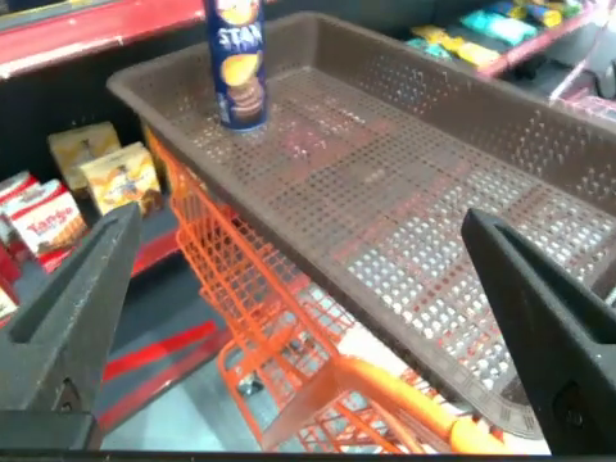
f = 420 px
Pixel (596,80) is it farther from camera than the tray at (445,193)? Yes or no?
yes
How far back from the lens is pixel (155,76)?
Estimated at 51.8 centimetres.
what depth is pixel (159,222) at
Estimated at 82.5 centimetres.
Which sits further from the lens, pixel (85,212) or pixel (522,253)?
Pixel (85,212) sits farther back.
